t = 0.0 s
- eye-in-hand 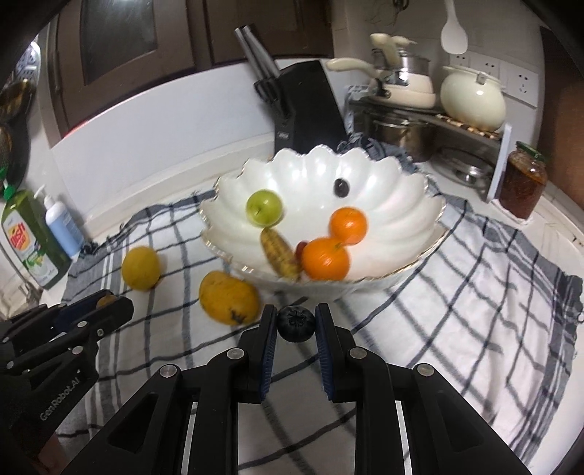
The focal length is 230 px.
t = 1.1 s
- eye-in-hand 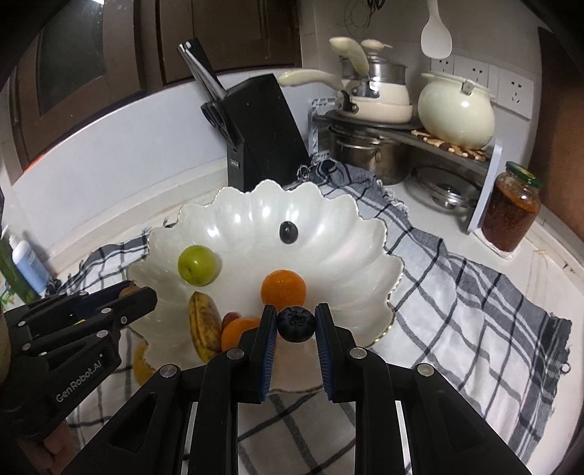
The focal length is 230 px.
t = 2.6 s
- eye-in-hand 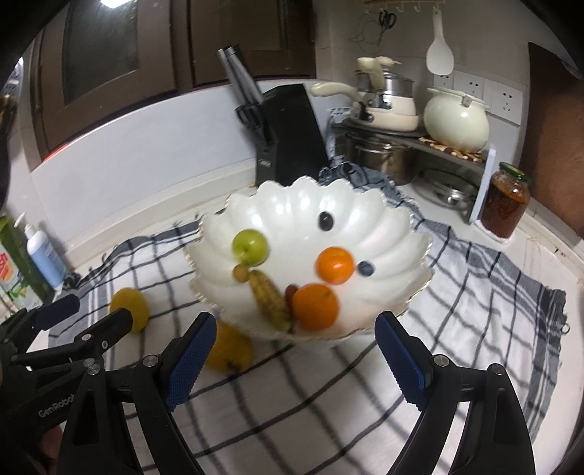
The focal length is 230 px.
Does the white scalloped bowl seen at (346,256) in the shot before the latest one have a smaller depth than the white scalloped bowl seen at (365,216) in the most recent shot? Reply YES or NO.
YES
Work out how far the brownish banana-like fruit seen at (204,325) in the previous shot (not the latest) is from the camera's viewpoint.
0.189 m
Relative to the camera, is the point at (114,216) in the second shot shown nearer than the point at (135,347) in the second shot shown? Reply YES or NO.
NO
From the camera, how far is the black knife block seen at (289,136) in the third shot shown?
0.395 m
